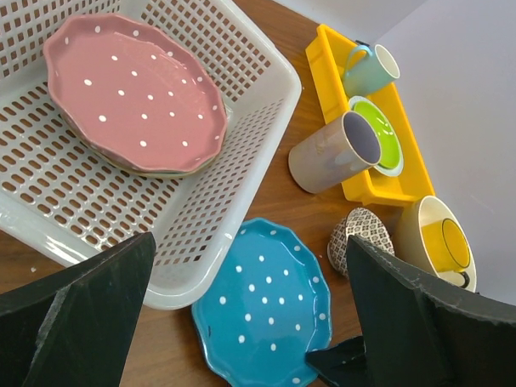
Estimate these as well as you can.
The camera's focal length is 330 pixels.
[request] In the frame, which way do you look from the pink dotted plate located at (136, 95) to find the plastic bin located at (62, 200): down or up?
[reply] down
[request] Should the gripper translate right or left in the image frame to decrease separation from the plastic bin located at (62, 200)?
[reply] left
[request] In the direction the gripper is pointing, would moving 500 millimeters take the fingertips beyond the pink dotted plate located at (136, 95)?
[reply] Yes.
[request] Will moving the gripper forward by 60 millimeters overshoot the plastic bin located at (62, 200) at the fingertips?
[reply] No.
